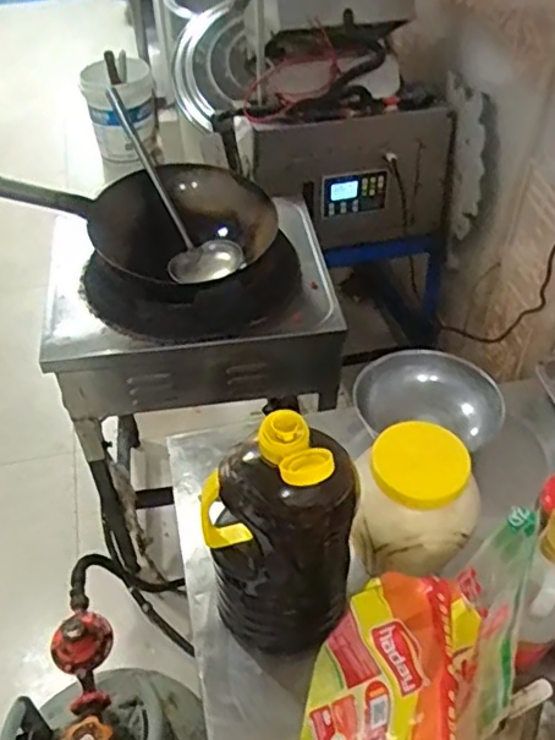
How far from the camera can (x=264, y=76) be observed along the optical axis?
3.933 ft

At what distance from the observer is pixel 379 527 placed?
0.67 metres

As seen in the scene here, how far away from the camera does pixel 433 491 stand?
0.64m

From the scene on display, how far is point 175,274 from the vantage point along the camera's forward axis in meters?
1.13

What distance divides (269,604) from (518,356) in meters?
0.82

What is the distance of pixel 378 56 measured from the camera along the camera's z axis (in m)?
1.25

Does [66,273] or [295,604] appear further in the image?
[66,273]

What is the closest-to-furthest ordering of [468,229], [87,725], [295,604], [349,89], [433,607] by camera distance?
1. [433,607]
2. [295,604]
3. [87,725]
4. [349,89]
5. [468,229]

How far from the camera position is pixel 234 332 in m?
1.08

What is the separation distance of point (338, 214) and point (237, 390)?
0.44 m

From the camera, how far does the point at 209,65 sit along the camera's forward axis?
1.28m

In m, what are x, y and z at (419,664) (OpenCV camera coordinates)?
(0.104, 0.215, 0.502)

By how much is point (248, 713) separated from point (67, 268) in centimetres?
74.4

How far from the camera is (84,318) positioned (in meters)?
1.10

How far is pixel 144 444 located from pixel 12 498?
1.104 feet

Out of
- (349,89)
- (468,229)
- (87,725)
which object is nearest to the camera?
(87,725)

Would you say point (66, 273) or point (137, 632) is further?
point (137, 632)

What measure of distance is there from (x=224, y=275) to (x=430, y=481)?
54.5 cm

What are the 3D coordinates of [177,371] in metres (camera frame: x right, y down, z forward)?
(-0.161, 0.002, 1.116)

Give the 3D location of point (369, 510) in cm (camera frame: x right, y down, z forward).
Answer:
(8.8, 13.5, 66.2)

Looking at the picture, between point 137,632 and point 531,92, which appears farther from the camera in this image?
point 137,632

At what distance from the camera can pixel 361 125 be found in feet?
4.10

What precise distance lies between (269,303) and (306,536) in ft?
2.04
